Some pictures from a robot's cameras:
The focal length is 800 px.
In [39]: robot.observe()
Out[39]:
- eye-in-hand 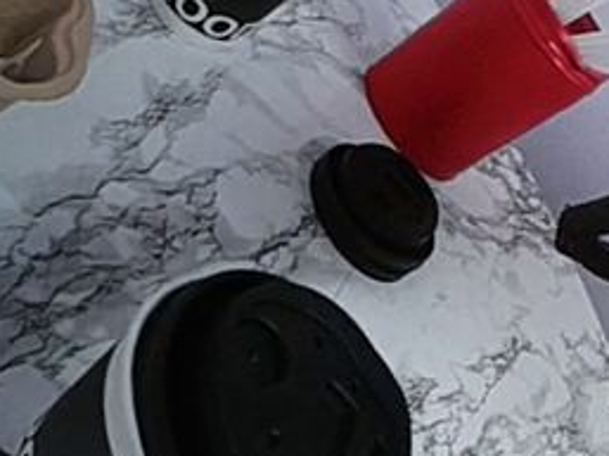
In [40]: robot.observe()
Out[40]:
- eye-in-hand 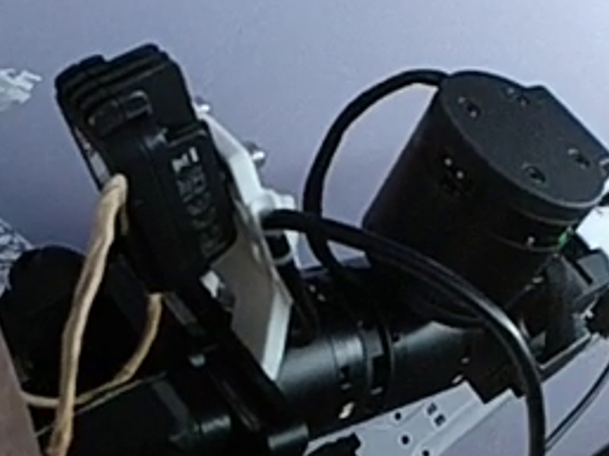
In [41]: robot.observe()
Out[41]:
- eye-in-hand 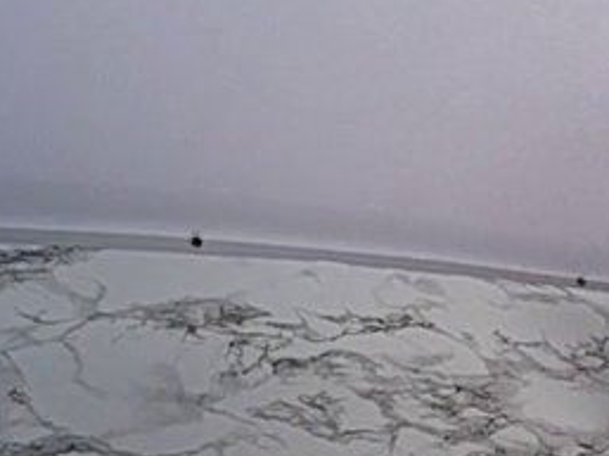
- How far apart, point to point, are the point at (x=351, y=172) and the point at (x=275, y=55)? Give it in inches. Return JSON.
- {"answer_in": 5.0}
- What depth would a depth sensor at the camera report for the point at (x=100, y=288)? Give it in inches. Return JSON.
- {"answer_in": 21.9}
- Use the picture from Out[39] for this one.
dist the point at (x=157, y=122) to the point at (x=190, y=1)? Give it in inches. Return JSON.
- {"answer_in": 3.2}
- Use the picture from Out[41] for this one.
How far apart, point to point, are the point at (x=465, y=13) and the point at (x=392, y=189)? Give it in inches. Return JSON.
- {"answer_in": 6.4}
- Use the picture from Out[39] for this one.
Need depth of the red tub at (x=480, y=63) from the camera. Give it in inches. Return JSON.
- {"answer_in": 20.8}
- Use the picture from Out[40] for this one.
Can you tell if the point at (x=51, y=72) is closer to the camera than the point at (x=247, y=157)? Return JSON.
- {"answer": false}
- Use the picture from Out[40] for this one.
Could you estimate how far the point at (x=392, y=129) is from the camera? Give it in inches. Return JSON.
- {"answer_in": 29.6}
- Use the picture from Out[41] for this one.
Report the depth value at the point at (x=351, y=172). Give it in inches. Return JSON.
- {"answer_in": 26.0}
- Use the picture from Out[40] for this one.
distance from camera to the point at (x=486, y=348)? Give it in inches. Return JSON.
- {"answer_in": 11.2}
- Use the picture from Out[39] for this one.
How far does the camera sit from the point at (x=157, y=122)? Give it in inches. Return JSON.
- {"answer_in": 16.4}
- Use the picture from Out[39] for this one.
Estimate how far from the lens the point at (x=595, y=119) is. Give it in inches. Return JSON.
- {"answer_in": 30.0}
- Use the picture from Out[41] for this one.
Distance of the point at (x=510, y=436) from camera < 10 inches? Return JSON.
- {"answer": false}
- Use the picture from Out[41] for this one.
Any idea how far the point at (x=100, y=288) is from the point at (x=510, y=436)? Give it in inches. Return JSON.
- {"answer_in": 12.6}
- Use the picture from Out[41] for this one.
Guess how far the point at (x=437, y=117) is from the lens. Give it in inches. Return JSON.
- {"answer_in": 25.5}
